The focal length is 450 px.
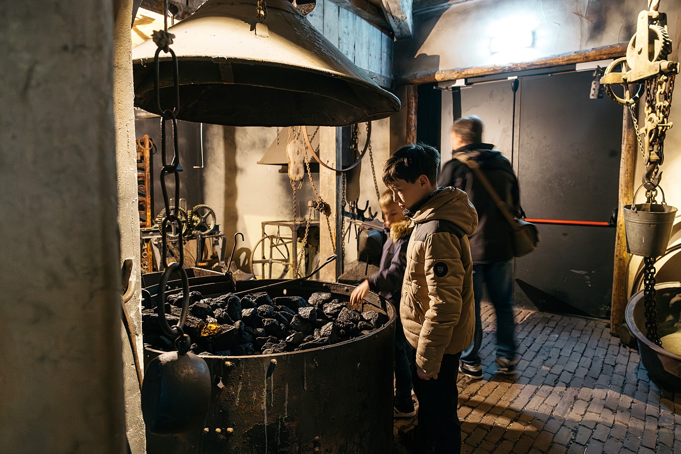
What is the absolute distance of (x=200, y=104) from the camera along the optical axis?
91.6 inches

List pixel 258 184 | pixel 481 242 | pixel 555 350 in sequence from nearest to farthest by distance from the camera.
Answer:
pixel 481 242, pixel 555 350, pixel 258 184

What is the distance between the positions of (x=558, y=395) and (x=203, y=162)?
21.5 ft

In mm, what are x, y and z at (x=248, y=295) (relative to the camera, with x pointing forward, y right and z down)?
(2793, -574, 428)

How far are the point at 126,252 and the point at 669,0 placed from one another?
542cm

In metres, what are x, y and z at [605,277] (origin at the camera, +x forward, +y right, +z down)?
(5.12, 3.03, 0.58)

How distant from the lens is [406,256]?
240cm

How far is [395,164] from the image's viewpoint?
2170mm

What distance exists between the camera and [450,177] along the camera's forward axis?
3594 mm

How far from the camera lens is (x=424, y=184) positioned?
7.10 feet

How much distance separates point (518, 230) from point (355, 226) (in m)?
3.15

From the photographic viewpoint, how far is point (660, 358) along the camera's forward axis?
327 centimetres

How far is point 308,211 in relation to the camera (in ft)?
22.3

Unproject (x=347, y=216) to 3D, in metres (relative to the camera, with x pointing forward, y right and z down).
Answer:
(6.62, 0.11, -0.16)

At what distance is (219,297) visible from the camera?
267 cm

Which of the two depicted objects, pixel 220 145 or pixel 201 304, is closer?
pixel 201 304

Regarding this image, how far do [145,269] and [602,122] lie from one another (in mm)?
6345

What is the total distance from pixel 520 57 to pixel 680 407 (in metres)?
3.81

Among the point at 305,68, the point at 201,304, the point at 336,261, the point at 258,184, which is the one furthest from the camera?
the point at 258,184

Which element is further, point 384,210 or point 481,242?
point 481,242

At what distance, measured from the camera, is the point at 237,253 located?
8.02 meters

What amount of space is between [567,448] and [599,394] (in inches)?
35.0

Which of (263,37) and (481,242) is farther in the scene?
(481,242)
